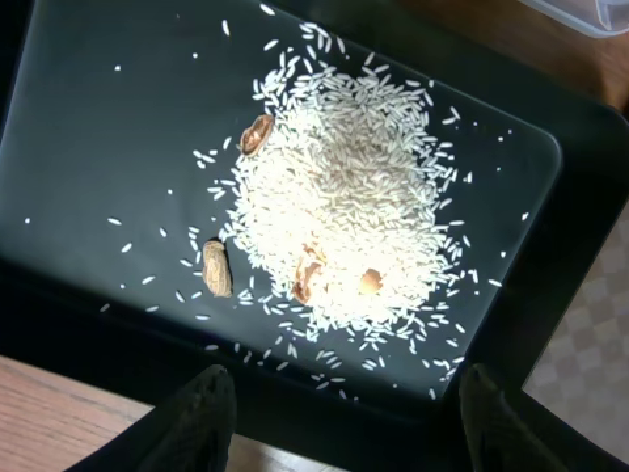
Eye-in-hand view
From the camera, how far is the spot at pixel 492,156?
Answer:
Roughly 19.6 cm.
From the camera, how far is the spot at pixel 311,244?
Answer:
Roughly 20.3 cm.
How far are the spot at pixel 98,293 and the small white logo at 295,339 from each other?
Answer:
No small white logo visible.
